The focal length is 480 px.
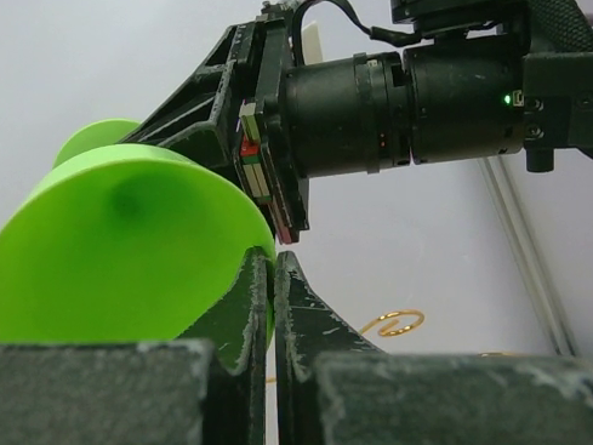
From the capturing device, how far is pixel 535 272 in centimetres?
80.9

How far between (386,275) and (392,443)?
0.687 metres

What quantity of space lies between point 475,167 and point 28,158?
66.8 centimetres

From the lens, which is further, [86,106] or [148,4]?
[148,4]

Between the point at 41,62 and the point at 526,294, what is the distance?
810 mm

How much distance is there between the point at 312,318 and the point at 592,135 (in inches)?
5.30

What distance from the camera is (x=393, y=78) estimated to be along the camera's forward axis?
0.713 ft

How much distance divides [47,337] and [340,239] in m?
0.541

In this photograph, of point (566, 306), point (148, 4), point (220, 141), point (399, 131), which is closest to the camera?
point (220, 141)

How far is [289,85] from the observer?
22.2 cm

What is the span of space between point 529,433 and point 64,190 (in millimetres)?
142

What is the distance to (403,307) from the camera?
0.712 m

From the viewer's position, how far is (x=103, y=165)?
145mm

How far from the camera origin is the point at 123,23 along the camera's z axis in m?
0.546

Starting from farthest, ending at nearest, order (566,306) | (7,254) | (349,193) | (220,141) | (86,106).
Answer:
1. (566,306)
2. (349,193)
3. (86,106)
4. (220,141)
5. (7,254)

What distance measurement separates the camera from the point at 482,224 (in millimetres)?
801

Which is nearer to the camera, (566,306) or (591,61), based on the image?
(591,61)

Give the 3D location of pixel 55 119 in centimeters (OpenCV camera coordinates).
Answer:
(-26.9, -11.5, 50.7)

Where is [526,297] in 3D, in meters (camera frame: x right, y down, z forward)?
(0.393, 0.127, 0.832)

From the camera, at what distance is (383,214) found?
71.1 cm

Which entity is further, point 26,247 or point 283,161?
point 283,161

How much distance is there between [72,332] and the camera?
6.22 inches

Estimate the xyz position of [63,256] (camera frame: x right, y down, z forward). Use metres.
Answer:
(-0.077, 0.011, 0.154)
